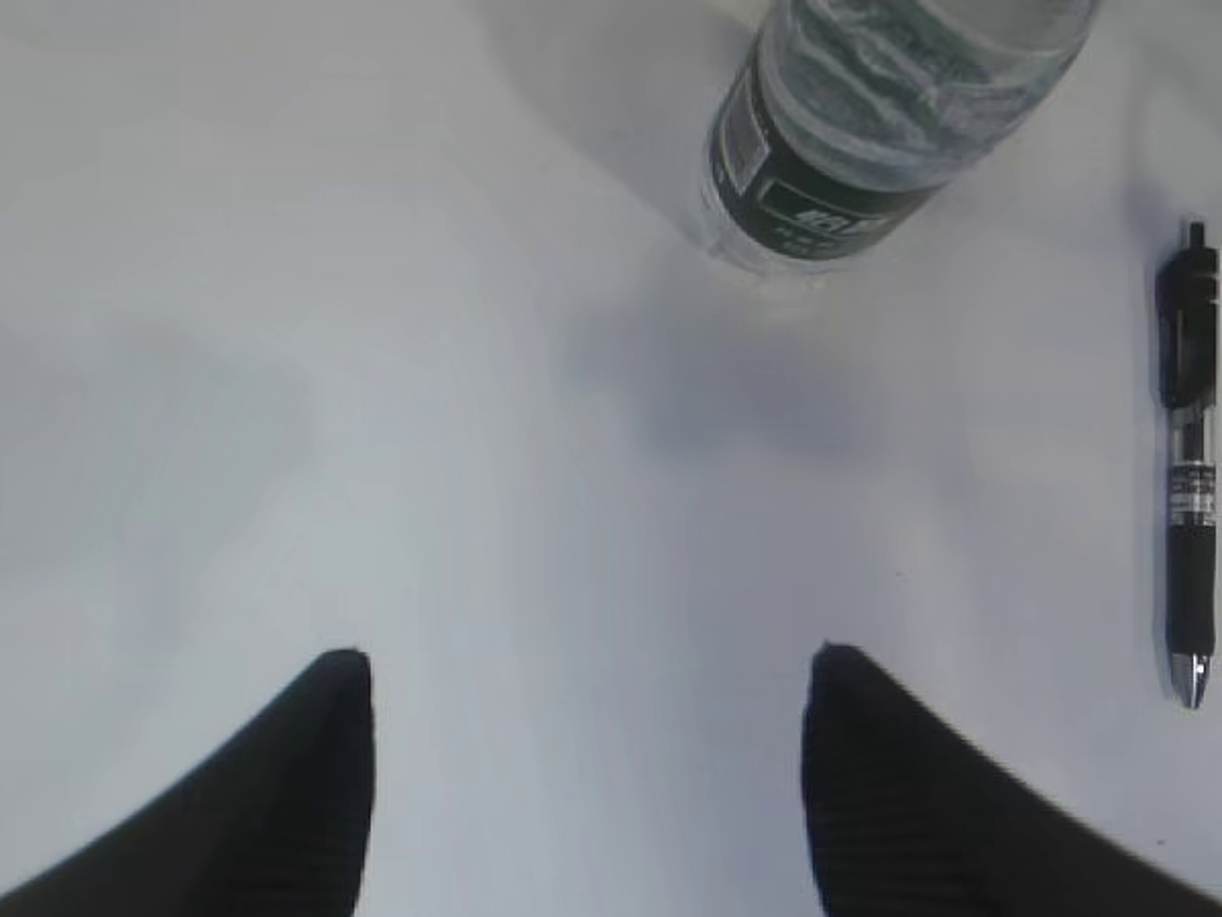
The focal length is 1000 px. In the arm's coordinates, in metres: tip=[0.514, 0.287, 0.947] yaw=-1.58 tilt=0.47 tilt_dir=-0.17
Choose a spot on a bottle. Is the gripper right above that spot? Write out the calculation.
Bottle: pixel (862, 102)
Going straight down, the gripper lands at: (534, 623)
Error right in the picture ~ 0.057 m
Error up in the picture ~ 0.106 m
Picture right, in the arm's axes = (cos(yaw), sin(yaw)) = (cos(-1.58), sin(-1.58)) = (-0.009, -1.000)
Picture up, in the arm's axes = (-sin(yaw), cos(yaw)) = (1.000, -0.009)
Move = error right * picture right + error up * picture up = 0.057 * (-0.009, -1.000) + 0.106 * (1.000, -0.009) = (0.105, -0.058) m
New position = tip + move = (0.514, 0.287) + (0.105, -0.058) = (0.619, 0.229) m
Distance to move = sqrt(0.105**2 + (-0.058)**2) = 0.120 m
Lined up (within 0.02 m)? 0.120 >= 0.02, so no
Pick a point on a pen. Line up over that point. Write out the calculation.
Pen: pixel (1188, 280)
Going straight down, the gripper lands at: (534, 623)
Error right in the picture ~ 0.188 m
Error up in the picture ~ 0.100 m
Picture right, in the arm's axes = (cos(yaw), sin(yaw)) = (cos(-1.58), sin(-1.58)) = (-0.009, -1.000)
Picture up, in the arm's axes = (-sin(yaw), cos(yaw)) = (1.000, -0.009)
Move = error right * picture right + error up * picture up = 0.188 * (-0.009, -1.000) + 0.100 * (1.000, -0.009) = (0.098, -0.189) m
New position = tip + move = (0.514, 0.287) + (0.098, -0.189) = (0.612, 0.098) m
Distance to move = sqrt(0.098**2 + (-0.189)**2) = 0.213 m
Lined up already (within 0.02 m)? 0.213 >= 0.02, so no
